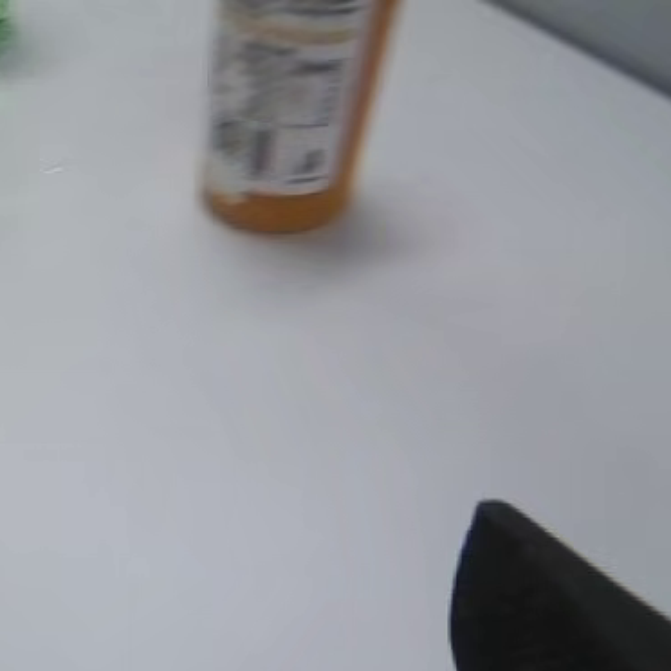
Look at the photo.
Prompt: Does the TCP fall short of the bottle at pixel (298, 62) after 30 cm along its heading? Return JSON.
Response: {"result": false}

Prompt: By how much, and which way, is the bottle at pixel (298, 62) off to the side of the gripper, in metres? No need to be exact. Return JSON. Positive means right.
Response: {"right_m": 0.03}

